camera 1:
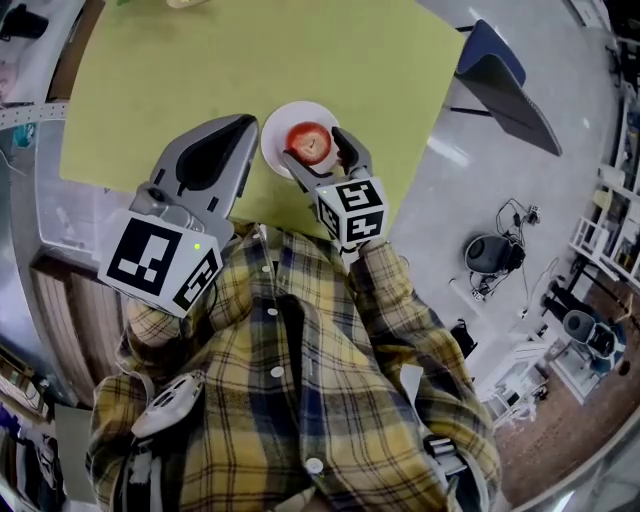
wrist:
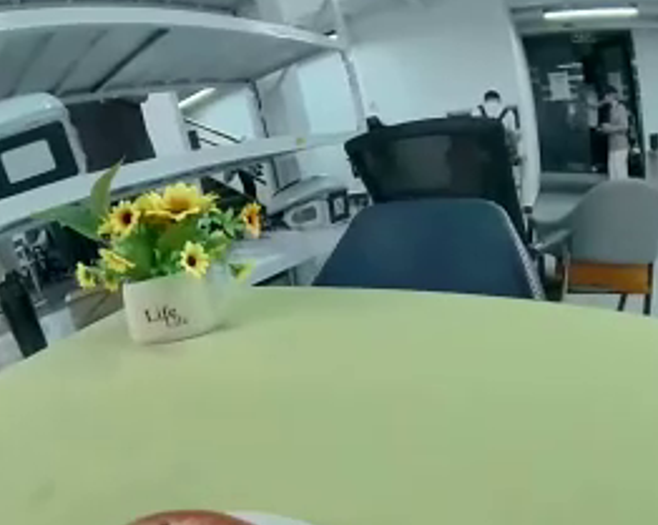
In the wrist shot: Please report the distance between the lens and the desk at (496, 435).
I'd say 22.2 cm.
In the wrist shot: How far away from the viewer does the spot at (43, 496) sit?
It's about 17.0 cm away.
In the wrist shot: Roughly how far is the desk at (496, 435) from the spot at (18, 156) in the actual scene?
That's roughly 103.7 cm.
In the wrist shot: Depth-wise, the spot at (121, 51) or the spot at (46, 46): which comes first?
The spot at (46, 46), I think.
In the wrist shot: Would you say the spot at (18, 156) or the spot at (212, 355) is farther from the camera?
The spot at (18, 156) is the more distant one.
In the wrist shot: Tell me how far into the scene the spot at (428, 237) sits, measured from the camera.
Estimated at 74.5 cm.
